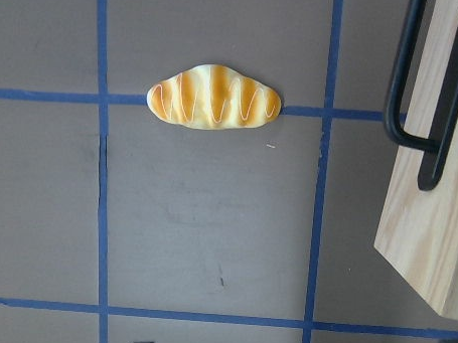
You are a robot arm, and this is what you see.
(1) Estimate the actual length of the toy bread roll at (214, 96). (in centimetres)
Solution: 12.9 cm
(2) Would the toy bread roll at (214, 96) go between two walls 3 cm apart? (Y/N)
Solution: N
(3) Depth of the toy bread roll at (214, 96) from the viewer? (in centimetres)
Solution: 44.5 cm
